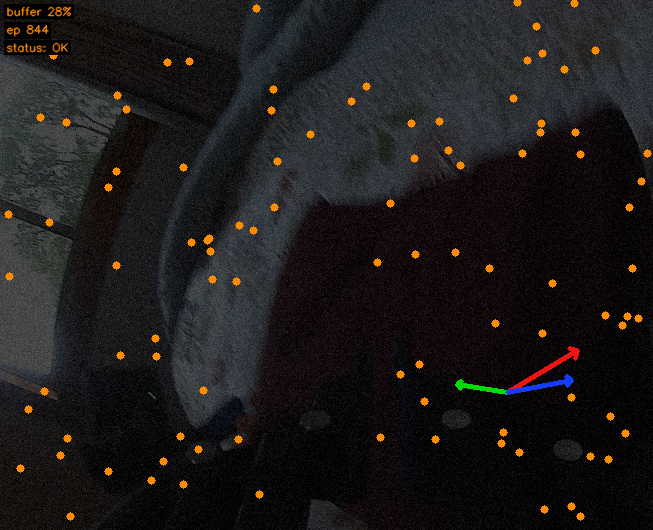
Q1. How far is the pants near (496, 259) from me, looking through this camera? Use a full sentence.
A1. The estimated depth of the pants near (496, 259) from the camera is 144 mm.

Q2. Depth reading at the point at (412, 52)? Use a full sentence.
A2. The point at (412, 52) has a depth from the camera of 433 mm.

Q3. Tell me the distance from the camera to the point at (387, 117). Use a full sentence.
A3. Seen from the camera, the point at (387, 117) lies at a depth of 433 mm.

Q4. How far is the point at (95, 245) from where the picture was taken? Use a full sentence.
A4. The camera sees the point at (95, 245) at a depth of 1279 mm.

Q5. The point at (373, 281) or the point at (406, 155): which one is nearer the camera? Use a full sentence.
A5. In the depth comparison of the point at (373, 281) and the point at (406, 155), the closer one is the point at (373, 281).

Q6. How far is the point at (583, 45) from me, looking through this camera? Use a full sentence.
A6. The distance between the lens and the point at (583, 45) is 189 mm.

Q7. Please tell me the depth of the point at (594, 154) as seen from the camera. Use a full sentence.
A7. The distance from the camera to the point at (594, 154) is 121 mm.

